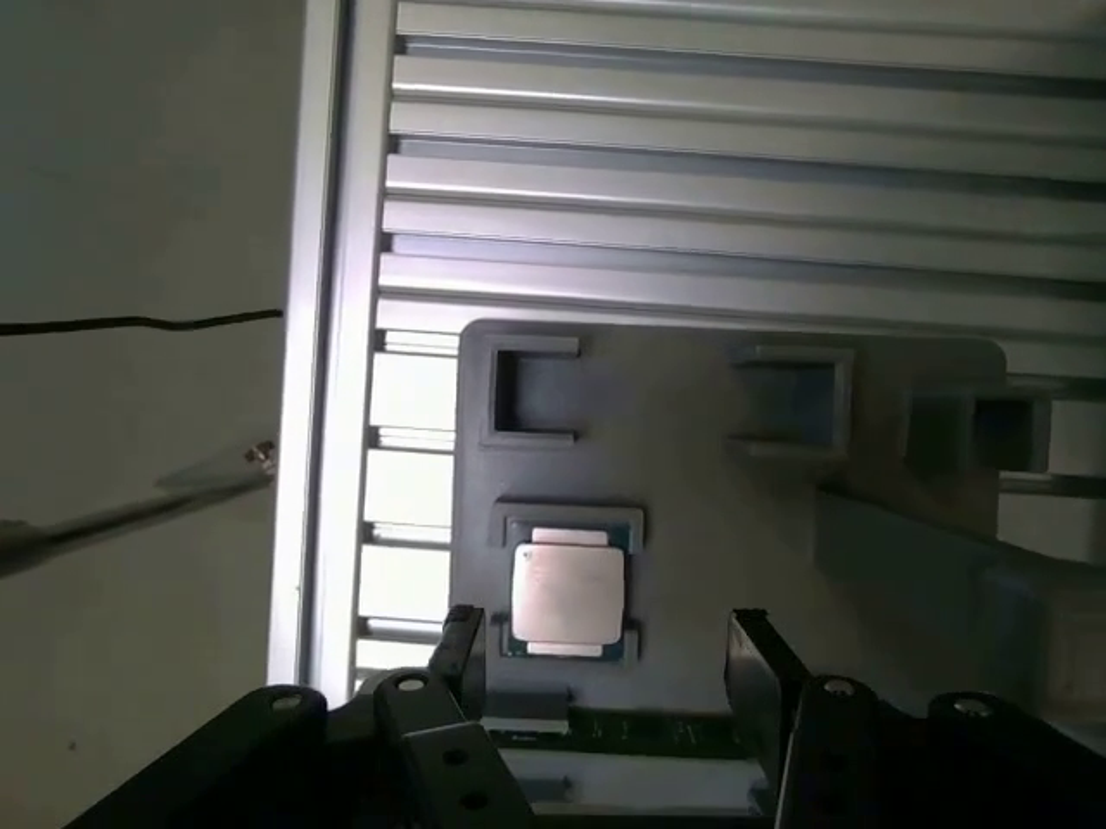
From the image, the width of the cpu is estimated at 4 centimetres.
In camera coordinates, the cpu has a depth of 26 centimetres.
